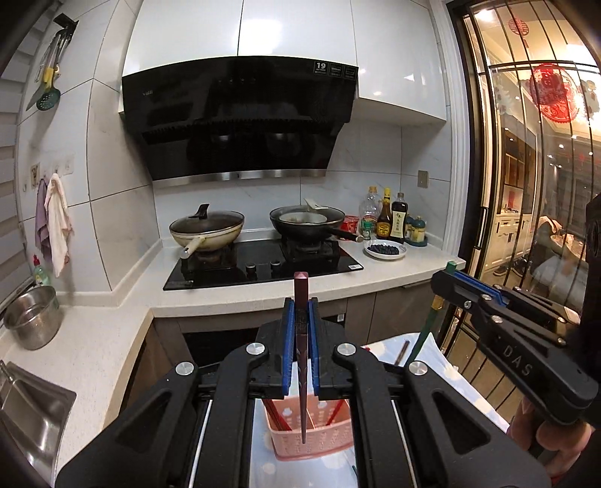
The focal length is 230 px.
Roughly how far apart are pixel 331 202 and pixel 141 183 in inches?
39.41

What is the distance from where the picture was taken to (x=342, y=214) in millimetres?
996

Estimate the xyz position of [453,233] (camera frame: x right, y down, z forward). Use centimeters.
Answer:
(75.2, -5.0, 96.1)

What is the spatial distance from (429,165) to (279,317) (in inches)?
42.10

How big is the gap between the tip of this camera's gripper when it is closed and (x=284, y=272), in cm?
72.8

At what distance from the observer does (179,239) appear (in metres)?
0.781

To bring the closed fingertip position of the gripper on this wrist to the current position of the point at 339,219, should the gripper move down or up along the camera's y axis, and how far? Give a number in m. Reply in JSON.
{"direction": "up", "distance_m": 0.130}

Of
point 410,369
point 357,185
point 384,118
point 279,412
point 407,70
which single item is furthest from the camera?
point 357,185

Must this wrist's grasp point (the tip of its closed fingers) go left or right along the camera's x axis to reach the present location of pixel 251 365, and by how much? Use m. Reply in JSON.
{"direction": "left", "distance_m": 0.017}

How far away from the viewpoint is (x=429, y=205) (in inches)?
44.11

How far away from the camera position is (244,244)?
1137mm

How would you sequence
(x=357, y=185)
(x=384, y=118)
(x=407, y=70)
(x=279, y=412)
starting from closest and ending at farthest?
(x=279, y=412)
(x=407, y=70)
(x=384, y=118)
(x=357, y=185)

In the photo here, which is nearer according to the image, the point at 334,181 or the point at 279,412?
the point at 279,412

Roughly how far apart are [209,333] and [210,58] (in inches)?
37.41

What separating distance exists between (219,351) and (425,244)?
110.6 cm

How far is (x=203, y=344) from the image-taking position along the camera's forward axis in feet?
2.344

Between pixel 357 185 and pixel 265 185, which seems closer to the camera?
pixel 265 185

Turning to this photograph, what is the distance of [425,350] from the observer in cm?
52.6

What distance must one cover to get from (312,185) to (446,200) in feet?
2.357

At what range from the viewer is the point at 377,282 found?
78.6cm

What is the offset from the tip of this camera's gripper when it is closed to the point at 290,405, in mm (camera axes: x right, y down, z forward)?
(-16, 212, 160)

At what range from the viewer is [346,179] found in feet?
4.136

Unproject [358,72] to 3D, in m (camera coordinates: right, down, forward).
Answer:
(0.227, -0.674, 0.704)

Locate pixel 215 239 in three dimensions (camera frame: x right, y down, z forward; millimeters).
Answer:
(-312, -15, 805)

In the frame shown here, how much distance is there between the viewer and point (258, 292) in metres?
0.723

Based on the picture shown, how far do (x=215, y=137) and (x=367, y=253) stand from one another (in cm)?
85.5

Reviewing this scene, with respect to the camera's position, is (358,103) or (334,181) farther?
(334,181)
